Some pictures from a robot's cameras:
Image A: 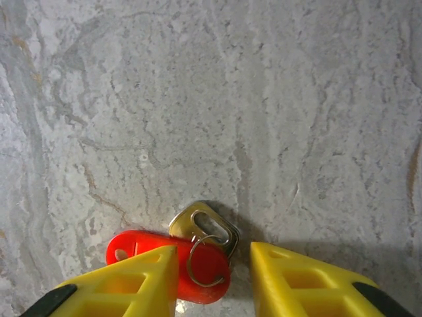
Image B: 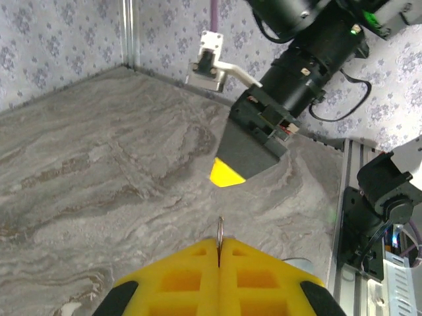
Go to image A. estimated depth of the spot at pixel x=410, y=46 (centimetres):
8
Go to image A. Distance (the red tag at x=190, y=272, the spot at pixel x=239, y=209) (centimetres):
3
